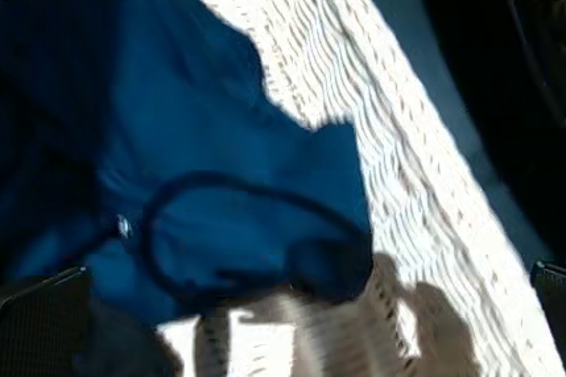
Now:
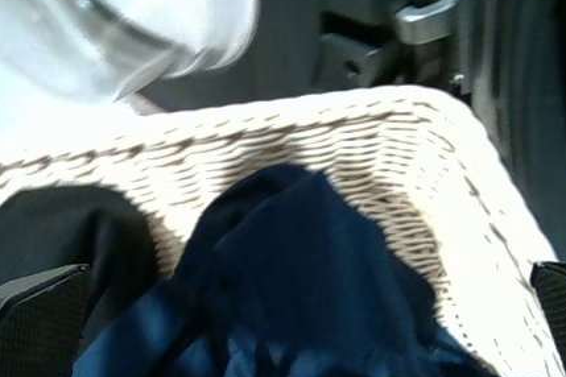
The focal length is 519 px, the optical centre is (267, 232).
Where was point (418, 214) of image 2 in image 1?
out of view
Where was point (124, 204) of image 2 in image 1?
out of view
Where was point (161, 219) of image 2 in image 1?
out of view
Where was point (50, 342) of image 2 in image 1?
on the gripper
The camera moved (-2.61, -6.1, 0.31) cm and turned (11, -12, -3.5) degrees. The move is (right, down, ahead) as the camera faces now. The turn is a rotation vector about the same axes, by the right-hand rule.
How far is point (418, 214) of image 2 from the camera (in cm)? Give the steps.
Match in image 1: out of view, so can't triangulate
Depth ≈ 28.6 cm
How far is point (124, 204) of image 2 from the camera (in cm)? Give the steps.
Match in image 1: out of view, so can't triangulate
Depth ≈ 26.8 cm
